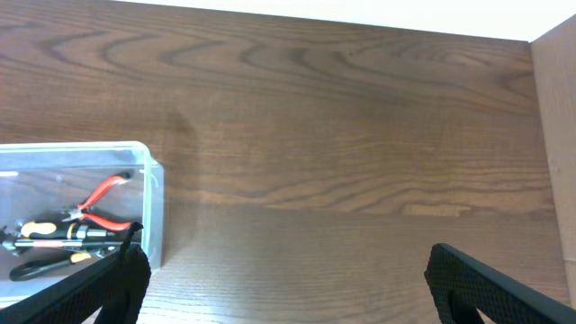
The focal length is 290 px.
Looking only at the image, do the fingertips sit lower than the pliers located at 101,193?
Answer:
yes
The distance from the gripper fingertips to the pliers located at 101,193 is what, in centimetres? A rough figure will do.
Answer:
44
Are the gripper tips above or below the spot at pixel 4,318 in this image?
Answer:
above
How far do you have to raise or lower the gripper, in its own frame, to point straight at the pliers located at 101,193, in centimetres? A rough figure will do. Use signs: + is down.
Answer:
15
